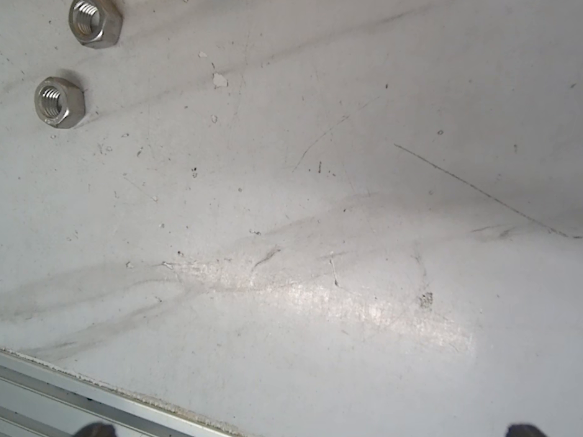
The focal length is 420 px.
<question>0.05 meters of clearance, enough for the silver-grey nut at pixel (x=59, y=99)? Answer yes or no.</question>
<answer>Yes.</answer>
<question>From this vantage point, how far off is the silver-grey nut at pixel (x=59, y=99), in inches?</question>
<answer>Approximately 9.5 inches.</answer>
